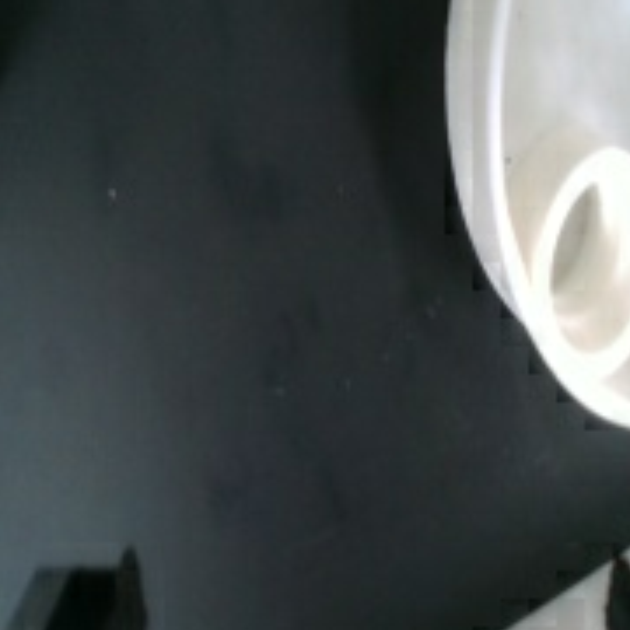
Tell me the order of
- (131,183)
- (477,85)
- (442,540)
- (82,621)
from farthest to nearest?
1. (442,540)
2. (131,183)
3. (477,85)
4. (82,621)

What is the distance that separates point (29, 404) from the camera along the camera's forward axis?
0.16 m

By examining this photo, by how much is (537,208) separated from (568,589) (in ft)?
0.30

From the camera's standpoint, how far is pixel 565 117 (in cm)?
14.9

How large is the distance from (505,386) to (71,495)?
133 mm

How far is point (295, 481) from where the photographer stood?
172mm

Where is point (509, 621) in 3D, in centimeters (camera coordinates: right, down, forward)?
(6.7, 5.9, 18.8)

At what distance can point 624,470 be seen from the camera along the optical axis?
0.18 meters

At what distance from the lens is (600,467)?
0.18m

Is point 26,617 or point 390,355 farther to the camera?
point 390,355

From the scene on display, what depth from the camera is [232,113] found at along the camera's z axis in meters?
0.15

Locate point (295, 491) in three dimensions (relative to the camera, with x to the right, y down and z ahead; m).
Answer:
(-0.006, 0.031, 0.173)

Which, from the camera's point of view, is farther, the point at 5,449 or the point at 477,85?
the point at 5,449

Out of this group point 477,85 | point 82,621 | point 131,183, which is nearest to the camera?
point 82,621

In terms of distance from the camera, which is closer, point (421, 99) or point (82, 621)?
point (82, 621)

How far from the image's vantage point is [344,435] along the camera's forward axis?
0.17m

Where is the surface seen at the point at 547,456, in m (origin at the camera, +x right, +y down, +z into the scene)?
(0.075, 0.026, 0.177)

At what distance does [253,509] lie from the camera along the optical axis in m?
0.17

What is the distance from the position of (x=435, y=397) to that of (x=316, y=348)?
1.51 inches

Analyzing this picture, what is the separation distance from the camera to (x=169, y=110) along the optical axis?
0.15 meters

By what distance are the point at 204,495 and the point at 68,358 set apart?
0.04 meters

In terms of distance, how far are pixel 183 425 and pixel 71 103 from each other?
0.191 feet

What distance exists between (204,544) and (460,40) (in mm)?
112
